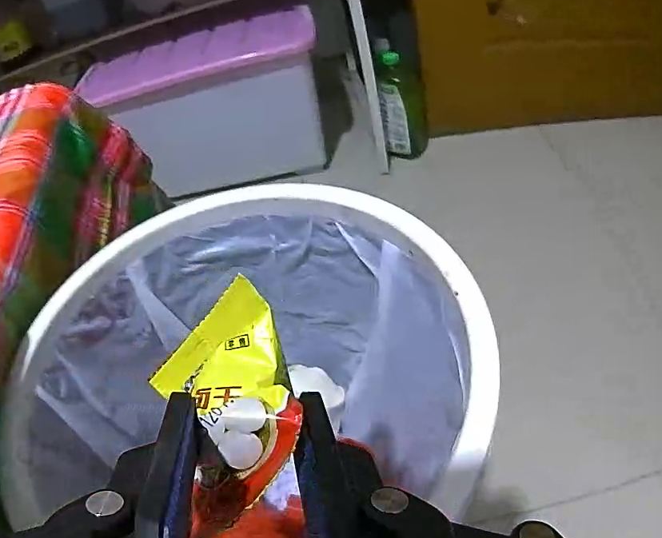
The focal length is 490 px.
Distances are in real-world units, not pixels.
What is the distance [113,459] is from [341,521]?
9.39 inches

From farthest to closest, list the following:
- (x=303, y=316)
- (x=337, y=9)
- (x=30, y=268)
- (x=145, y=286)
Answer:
(x=337, y=9), (x=303, y=316), (x=145, y=286), (x=30, y=268)

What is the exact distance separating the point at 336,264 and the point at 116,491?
0.768 ft

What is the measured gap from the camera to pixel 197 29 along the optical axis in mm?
1027

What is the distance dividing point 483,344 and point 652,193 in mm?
1004

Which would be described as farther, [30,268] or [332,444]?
[30,268]

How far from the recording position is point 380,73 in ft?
3.108

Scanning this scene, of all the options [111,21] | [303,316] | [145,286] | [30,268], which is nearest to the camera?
[30,268]

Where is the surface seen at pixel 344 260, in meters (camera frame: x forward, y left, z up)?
(0.297, -0.009, 0.005)

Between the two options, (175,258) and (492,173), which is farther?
(492,173)

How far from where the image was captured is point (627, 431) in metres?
0.611

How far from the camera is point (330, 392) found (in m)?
0.353

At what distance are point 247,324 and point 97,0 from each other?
1.172 metres

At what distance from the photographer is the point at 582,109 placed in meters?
1.073

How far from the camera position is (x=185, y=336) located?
0.328 m

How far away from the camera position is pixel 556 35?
3.088ft

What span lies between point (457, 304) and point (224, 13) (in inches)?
41.82

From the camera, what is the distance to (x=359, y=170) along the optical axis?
1087 mm

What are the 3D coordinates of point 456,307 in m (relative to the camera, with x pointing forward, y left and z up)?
(0.215, -0.056, -0.017)

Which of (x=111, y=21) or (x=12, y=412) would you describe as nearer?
(x=12, y=412)

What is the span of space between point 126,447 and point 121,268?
0.115 metres

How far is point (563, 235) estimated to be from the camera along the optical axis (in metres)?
0.878

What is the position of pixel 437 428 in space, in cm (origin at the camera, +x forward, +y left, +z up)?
(23.0, -5.5, -7.7)
